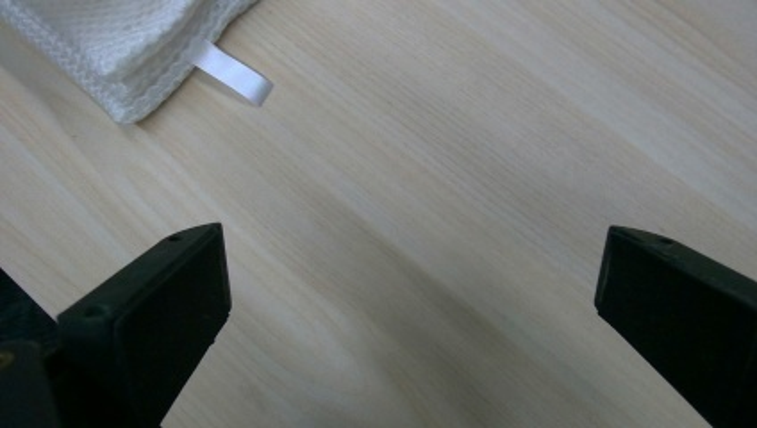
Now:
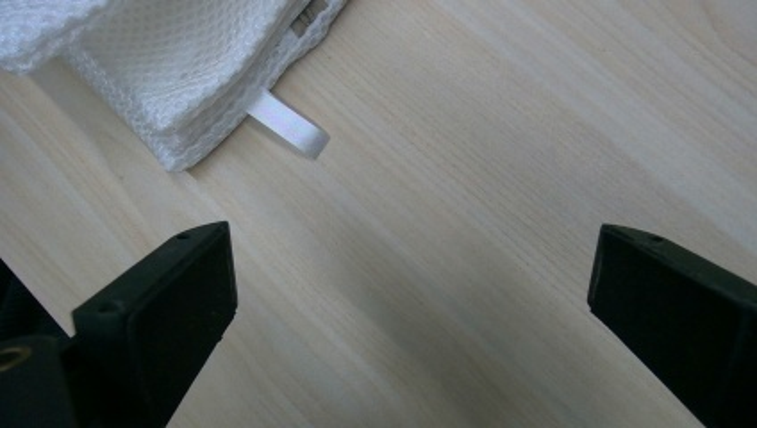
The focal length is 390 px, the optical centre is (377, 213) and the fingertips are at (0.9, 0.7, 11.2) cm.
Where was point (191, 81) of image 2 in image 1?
[134, 30]
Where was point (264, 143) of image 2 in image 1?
[212, 95]
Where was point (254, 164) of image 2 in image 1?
[203, 115]
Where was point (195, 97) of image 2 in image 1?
[137, 42]
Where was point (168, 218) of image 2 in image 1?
[122, 171]
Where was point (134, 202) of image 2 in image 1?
[90, 161]
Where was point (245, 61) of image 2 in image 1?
[186, 10]
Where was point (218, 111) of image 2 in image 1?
[164, 62]
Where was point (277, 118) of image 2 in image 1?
[224, 70]
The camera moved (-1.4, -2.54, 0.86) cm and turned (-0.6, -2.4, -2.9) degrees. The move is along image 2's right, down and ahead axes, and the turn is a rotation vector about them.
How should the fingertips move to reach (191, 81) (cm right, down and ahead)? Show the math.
In image 1: (134, 30)
Lens distortion: small
Without the rotation = (134, 30) rotated by (0.6, 2.4, 2.9) degrees = (164, 18)
Disparity in y = 18 - 81 = -63 px
Pixels from centre = 18 - 213 = -195 px
Depth = (focal length * move down - pixels from centre * move ahead) / disparity = (390 * (-2.54) - (-195) * 0.86) / (-63) = (-990.6 - (-167.7)) / (-63) = -822.9 / (-63) = 13.1 cm
Right of the camera = (x - centre x) * depth / focal length = (191 - 377) * 13.1 / 390 = -6.2 cm
Down from the camera = (y - centre y) * depth / focal length = (81 - 213) * 13.1 / 390 = -4.4 cm
From the fingertips = (right, down, depth) - fingertips = (-6.2, -4.4, 13.1) - (0.9, 0.7, 11.2) = (-7.1, -5.1, 1.9) cm
Between the fingers? no
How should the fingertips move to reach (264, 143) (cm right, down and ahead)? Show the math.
In image 1: (212, 95)
Lens distortion: small
Without the rotation = (212, 95) rotated by (0.6, 2.4, 2.9) degrees = (237, 85)
Disparity in y = 85 - 143 = -58 px
Pixels from centre = 85 - 213 = -128 px
Depth = (focal length * move down - pixels from centre * move ahead) / disparity = (390 * (-2.54) - (-128) * 0.86) / (-58) = (-990.6 - (-110.08)) / (-58) = -880.52 / (-58) = 15.2 cm
Right of the camera = (x - centre x) * depth / focal length = (264 - 377) * 15.2 / 390 = -4.4 cm
Down from the camera = (y - centre y) * depth / focal length = (143 - 213) * 15.2 / 390 = -2.7 cm
From the fingertips = (right, down, depth) - fingertips = (-4.4, -2.7, 15.2) - (0.9, 0.7, 11.2) = (-5.3, -3.4, 4.0) cm
Between the fingers? no
